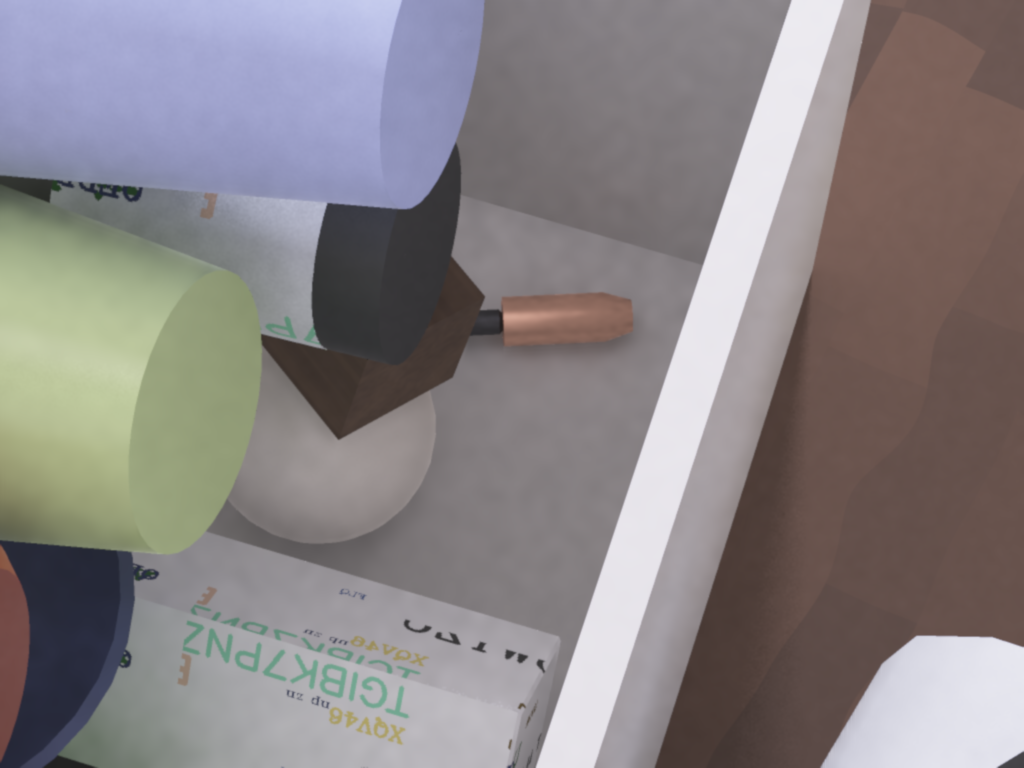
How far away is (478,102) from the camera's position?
807 mm

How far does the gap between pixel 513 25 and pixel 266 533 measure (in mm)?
140

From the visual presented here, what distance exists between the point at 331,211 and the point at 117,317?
6.9 cm

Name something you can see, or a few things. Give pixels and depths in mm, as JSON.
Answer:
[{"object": "plug", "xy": [557, 319], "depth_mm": 824}]

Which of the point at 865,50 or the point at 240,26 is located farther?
the point at 865,50

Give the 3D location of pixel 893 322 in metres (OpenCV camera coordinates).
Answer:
(0.097, -0.016, 0.842)

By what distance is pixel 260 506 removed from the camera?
776mm

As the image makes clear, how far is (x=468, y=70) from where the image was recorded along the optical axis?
25.79 inches

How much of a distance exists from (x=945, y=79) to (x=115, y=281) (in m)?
0.308

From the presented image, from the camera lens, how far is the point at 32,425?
0.632 meters

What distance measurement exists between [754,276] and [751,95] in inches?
6.73

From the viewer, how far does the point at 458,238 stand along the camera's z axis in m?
0.846

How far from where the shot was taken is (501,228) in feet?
2.781

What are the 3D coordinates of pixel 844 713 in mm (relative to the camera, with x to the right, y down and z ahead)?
(80, 79, 796)

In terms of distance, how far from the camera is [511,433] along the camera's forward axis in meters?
0.823

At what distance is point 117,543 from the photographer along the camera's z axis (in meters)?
0.648
